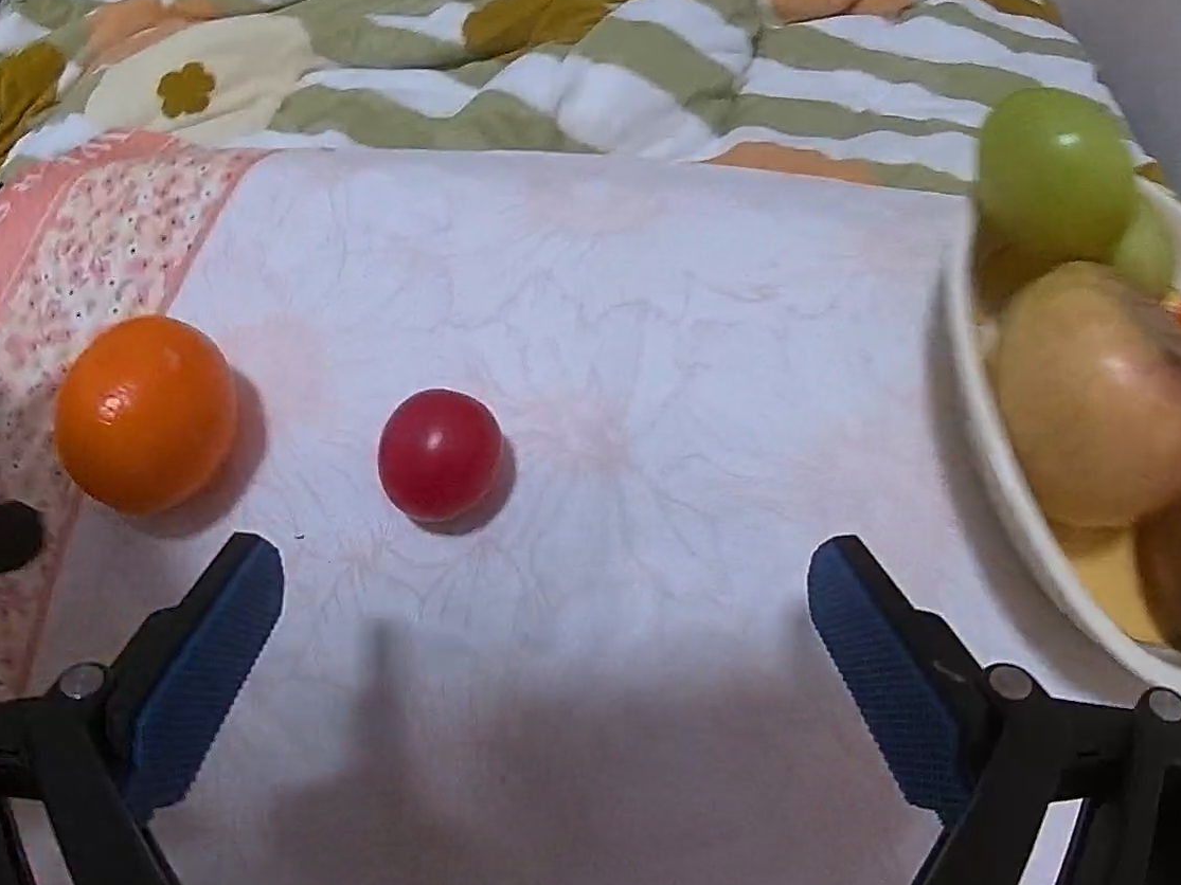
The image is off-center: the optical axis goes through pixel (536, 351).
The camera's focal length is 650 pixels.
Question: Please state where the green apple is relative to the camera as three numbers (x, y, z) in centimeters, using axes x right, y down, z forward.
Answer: (14.2, -4.7, 13.1)

